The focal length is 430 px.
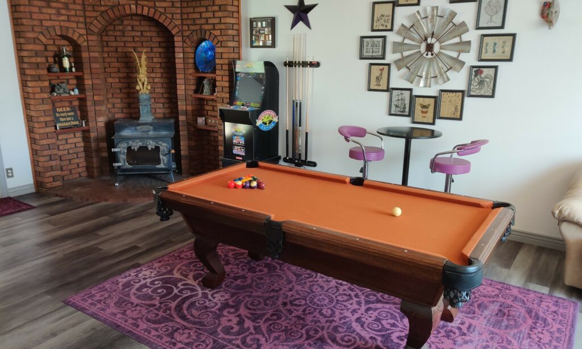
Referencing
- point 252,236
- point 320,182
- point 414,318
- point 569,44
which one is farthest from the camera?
point 569,44

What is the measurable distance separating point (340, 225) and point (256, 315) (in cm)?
99

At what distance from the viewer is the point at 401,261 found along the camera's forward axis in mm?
1892

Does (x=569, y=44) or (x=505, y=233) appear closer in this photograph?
(x=505, y=233)

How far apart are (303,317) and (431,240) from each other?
1.12m

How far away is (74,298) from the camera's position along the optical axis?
301 cm

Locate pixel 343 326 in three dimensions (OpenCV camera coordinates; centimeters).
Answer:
(33, 97, 274)

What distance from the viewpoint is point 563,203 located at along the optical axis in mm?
3186

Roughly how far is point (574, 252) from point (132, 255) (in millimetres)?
3498

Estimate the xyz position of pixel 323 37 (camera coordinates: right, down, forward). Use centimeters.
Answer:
(39, -163, 510)

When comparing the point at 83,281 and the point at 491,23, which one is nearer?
the point at 83,281

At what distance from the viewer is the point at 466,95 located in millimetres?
4324

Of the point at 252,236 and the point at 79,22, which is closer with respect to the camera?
the point at 252,236

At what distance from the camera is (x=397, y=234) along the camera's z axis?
2.18m

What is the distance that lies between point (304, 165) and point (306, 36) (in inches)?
62.9

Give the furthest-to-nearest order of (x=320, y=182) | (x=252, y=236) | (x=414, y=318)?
(x=320, y=182) → (x=252, y=236) → (x=414, y=318)

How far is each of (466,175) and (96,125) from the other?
15.4 feet

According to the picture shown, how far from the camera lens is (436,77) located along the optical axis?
4.46 metres

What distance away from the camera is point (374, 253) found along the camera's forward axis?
6.41ft

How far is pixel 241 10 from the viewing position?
18.0ft

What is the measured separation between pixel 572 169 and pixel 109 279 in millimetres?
4108

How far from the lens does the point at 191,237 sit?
414 cm

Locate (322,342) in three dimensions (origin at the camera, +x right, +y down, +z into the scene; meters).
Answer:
(0.19, 1.01, 2.57)
